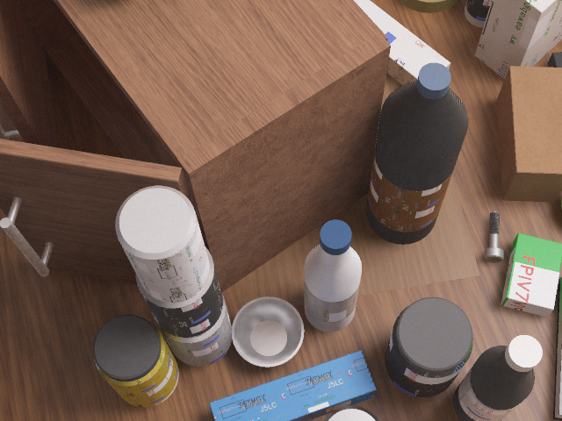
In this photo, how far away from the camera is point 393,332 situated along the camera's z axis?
934mm

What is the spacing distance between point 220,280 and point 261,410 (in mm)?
157

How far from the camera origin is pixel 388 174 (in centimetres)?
93.5

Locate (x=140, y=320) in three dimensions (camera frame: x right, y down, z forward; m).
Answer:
(-0.142, 0.112, 0.913)

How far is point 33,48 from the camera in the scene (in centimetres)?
111.9

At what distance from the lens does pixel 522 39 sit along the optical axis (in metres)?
1.084

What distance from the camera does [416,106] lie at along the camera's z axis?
2.755 ft

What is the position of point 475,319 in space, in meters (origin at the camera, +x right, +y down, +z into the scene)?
(0.229, 0.129, 1.043)

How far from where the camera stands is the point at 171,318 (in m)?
0.865

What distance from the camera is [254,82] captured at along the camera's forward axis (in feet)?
2.638

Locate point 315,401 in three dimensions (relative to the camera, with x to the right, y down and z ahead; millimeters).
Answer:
(38, 207, 969)

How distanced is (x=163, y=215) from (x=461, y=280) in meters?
0.461

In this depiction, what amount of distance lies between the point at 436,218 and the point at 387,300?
123mm

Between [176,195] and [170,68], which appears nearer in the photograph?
[176,195]

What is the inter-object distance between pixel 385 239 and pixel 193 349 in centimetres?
27.8

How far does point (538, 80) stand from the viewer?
107.8 cm

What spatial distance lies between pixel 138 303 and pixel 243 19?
0.392 metres

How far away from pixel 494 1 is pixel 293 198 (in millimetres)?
360

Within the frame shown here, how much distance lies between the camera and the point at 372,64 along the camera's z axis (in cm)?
82.4
